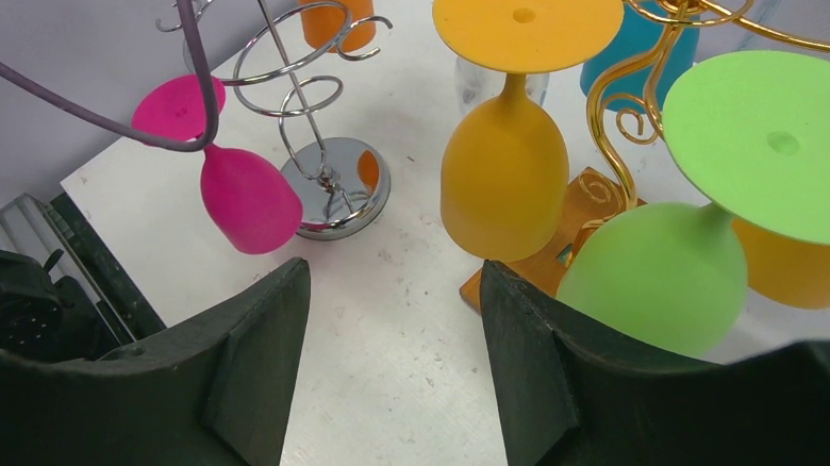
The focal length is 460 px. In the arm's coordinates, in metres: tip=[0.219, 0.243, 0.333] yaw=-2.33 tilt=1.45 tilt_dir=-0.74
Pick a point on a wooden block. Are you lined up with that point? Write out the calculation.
Wooden block: at (543, 269)
Going straight down, the gripper lands at: (457, 424)
Gap right in the picture ≈ 0.098 m
Gap up in the picture ≈ 0.139 m
Picture right, in the arm's axes = (cos(yaw), sin(yaw)) = (cos(-2.33), sin(-2.33)) = (-0.688, -0.725)
Picture up, in the arm's axes = (-sin(yaw), cos(yaw)) = (0.725, -0.688)
Move = gap right × picture right + gap up × picture up = 0.098 × (-0.688, -0.725) + 0.139 × (0.725, -0.688) = (0.033, -0.167) m
Goal = tip + move = (0.219, 0.243) + (0.033, -0.167) = (0.252, 0.076) m
Length of the move = √(0.033² + (-0.167)²) = 0.170 m
Lined up (within 0.02 m)? 0.170 ≥ 0.02, so no
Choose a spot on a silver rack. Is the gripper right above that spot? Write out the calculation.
Silver rack: at (322, 170)
Going straight down, the gripper lands at: (457, 424)
Gap right in the picture ≈ -0.141 m
Gap up in the picture ≈ 0.284 m
Picture right, in the arm's axes = (cos(yaw), sin(yaw)) = (cos(-2.33), sin(-2.33)) = (-0.688, -0.725)
Picture up, in the arm's axes = (-sin(yaw), cos(yaw)) = (0.725, -0.688)
Move = gap right × picture right + gap up × picture up = -0.141 × (-0.688, -0.725) + 0.284 × (0.725, -0.688) = (0.303, -0.093) m
Goal = tip + move = (0.219, 0.243) + (0.303, -0.093) = (0.522, 0.150) m
Length of the move = √(0.303² + (-0.093)²) = 0.317 m
Lined up (within 0.02 m)? 0.317 ≥ 0.02, so no
